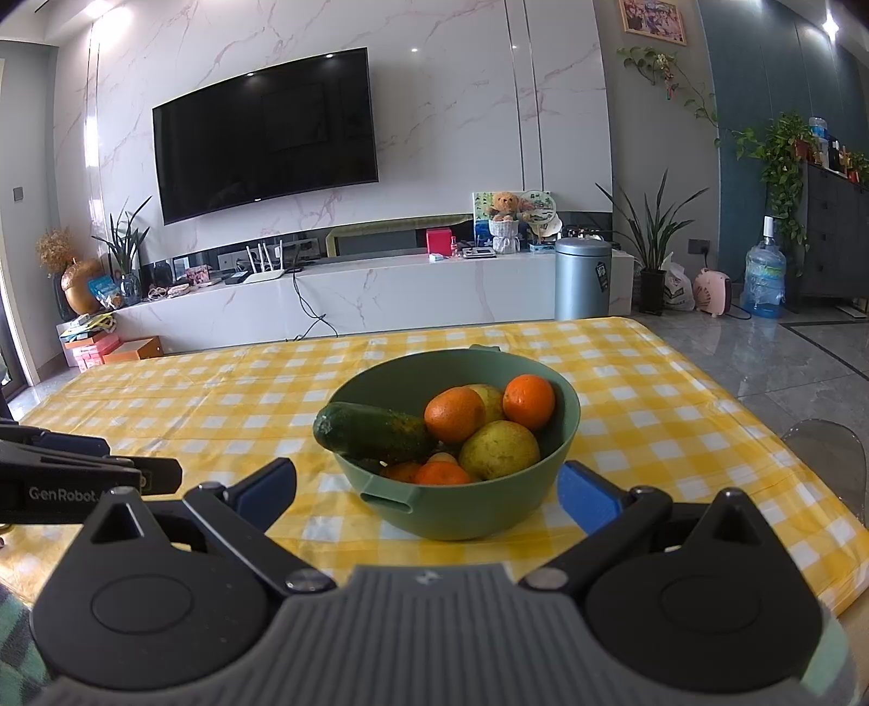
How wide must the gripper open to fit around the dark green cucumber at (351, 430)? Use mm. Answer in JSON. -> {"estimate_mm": 35}
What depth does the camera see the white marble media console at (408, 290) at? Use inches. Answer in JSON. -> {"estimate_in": 72.9}
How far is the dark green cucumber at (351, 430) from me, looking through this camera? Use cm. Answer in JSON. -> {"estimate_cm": 24.0}
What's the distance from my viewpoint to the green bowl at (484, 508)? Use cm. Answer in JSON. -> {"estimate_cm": 23.6}
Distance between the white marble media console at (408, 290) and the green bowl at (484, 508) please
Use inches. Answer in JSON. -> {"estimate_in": 66.1}
